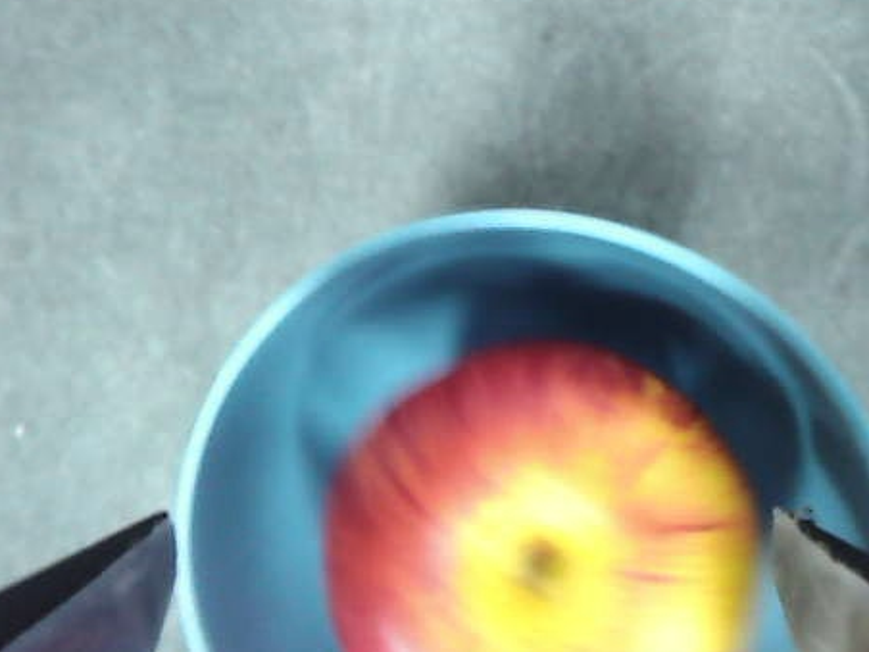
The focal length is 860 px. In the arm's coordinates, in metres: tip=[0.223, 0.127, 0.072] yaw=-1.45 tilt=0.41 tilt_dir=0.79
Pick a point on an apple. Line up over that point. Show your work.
Apple: at (545, 562)
Going straight down, the gripper lands at: (485, 535)
Offset right in the picture ~ 0.009 m
Offset up in the picture ~ -0.003 m
Picture right, in the arm's axes = (cos(yaw), sin(yaw)) = (cos(-1.45), sin(-1.45)) = (0.121, -0.993)
Picture up, in the arm's axes = (-sin(yaw), cos(yaw)) = (0.993, 0.121)
Move = offset right * picture right + offset up * picture up = 0.009 * (0.121, -0.993) + (-0.003) * (0.993, 0.121) = (-0.002, -0.009) m
Target = tip + move = (0.223, 0.127) + (-0.002, -0.009) = (0.221, 0.118) m
Length of the move = sqrt((-0.002)**2 + (-0.009)**2) = 0.009 m
Lined up already (within 0.02 m)? 0.009 < 0.02, so yes
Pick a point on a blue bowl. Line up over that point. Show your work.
Blue bowl: at (252, 487)
Going straight down, the gripper lands at: (485, 535)
Offset right in the picture ~ -0.052 m
Offset up in the picture ~ 0.001 m
Picture right, in the arm's axes = (cos(yaw), sin(yaw)) = (cos(-1.45), sin(-1.45)) = (0.121, -0.993)
Picture up, in the arm's axes = (-sin(yaw), cos(yaw)) = (0.993, 0.121)
Move = offset right * picture right + offset up * picture up = -0.052 * (0.121, -0.993) + 0.001 * (0.993, 0.121) = (-0.005, 0.052) m
Target = tip + move = (0.223, 0.127) + (-0.005, 0.052) = (0.218, 0.179) m
Length of the move = sqrt((-0.005)**2 + 0.052**2) = 0.052 m
Lined up already (within 0.02 m)? 0.052 >= 0.02, so no
